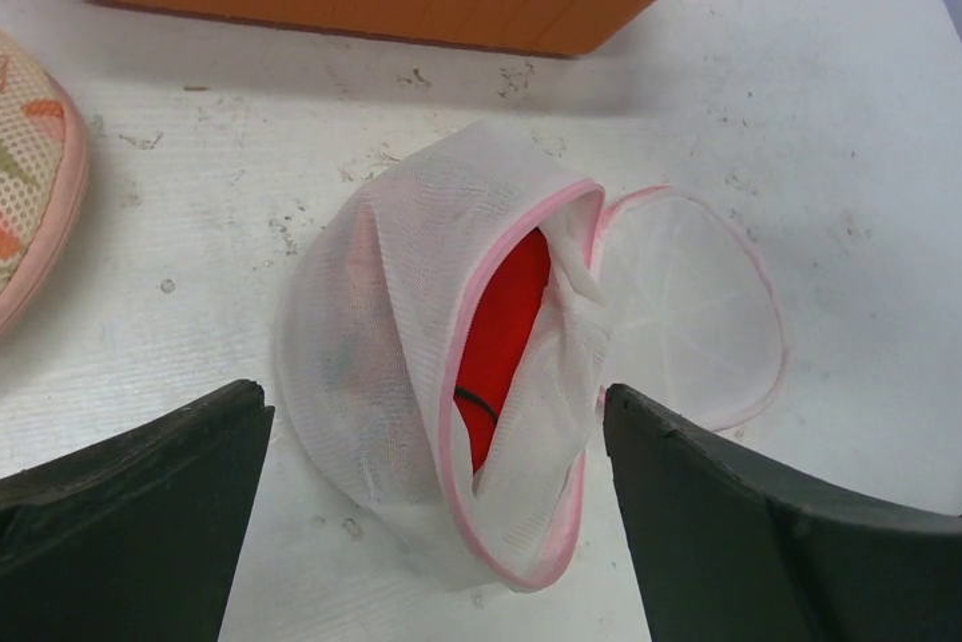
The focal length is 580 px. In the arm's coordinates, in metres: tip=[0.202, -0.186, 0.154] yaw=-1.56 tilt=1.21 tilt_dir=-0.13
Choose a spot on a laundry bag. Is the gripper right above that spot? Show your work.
Laundry bag: at (445, 331)
Where the gripper would land: (366, 430)
Error right in the picture ≈ 0.013 m
Error up in the picture ≈ 0.026 m
Picture right, in the arm's axes = (cos(yaw), sin(yaw)) = (cos(-1.56), sin(-1.56)) = (0.011, -1.000)
Picture up, in the arm's axes = (-sin(yaw), cos(yaw)) = (1.000, 0.011)
Move = error right × picture right + error up × picture up = 0.013 × (0.011, -1.000) + 0.026 × (1.000, 0.011) = (0.026, -0.013) m
Goal = tip + move = (0.202, -0.186) + (0.026, -0.013) = (0.228, -0.199) m
Length of the move = √(0.026² + (-0.013)²) = 0.029 m
Lined up (within 0.02 m)? 0.029 ≥ 0.02, so no
